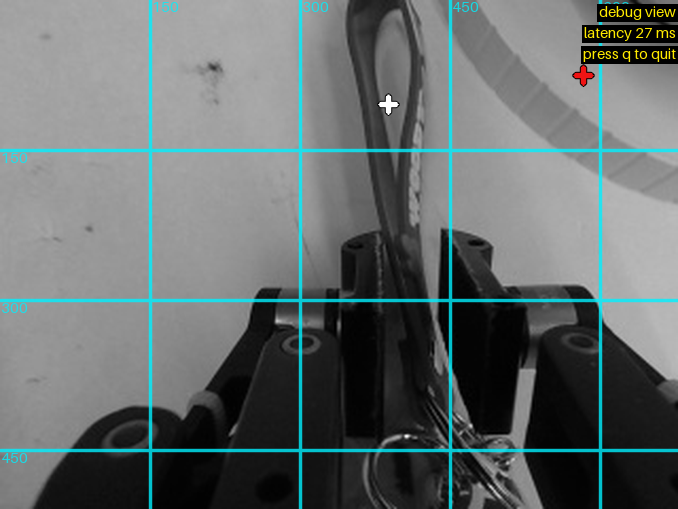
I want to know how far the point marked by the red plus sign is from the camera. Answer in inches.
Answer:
4.5 in
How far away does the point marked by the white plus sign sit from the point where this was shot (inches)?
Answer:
4.9 in
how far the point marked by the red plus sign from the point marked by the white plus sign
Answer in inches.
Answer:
2.0 in
